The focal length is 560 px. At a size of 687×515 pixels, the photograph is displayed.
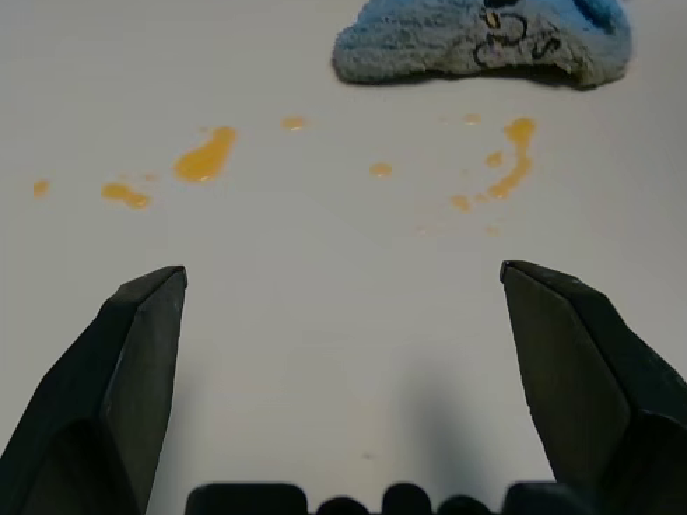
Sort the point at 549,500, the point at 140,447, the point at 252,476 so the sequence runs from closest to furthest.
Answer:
the point at 549,500 → the point at 140,447 → the point at 252,476

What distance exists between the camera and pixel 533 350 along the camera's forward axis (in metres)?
0.114

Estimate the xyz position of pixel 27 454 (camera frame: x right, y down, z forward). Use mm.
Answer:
(-40, 25, 67)

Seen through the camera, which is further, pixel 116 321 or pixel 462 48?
pixel 462 48

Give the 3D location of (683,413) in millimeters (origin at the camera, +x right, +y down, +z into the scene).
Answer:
(48, 22, 81)

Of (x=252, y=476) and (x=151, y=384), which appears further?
(x=252, y=476)

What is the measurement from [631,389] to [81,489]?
0.081 metres

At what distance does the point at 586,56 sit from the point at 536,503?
0.921ft

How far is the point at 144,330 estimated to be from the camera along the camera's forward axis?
95mm

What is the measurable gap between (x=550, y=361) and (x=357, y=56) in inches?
8.88

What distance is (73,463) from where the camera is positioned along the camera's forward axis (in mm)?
72

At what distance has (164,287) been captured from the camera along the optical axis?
10.7 centimetres

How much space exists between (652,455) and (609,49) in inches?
10.34

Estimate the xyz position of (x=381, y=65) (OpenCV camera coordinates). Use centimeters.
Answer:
(2.0, -10.1, 29.4)

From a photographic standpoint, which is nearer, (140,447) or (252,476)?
(140,447)

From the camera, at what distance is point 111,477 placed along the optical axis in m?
0.078

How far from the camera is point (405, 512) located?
0.205 ft

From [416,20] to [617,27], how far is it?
10.0cm

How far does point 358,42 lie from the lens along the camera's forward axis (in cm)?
29.1

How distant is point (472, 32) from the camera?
288 mm

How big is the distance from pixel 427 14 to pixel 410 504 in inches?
10.58

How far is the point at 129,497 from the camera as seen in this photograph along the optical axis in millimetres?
82

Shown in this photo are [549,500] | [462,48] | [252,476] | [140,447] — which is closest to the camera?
[549,500]
